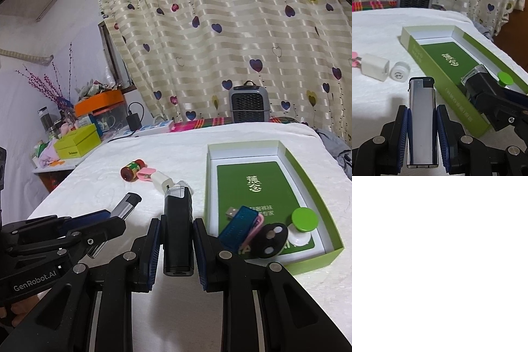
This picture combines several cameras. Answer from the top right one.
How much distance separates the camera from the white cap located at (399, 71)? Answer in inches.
8.7
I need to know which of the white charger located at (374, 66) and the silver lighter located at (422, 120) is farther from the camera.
white charger
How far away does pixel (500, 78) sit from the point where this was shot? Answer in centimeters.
25.3
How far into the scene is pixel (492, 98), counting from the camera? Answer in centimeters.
12.8
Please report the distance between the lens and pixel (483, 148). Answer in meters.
0.075
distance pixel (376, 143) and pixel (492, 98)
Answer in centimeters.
9.6
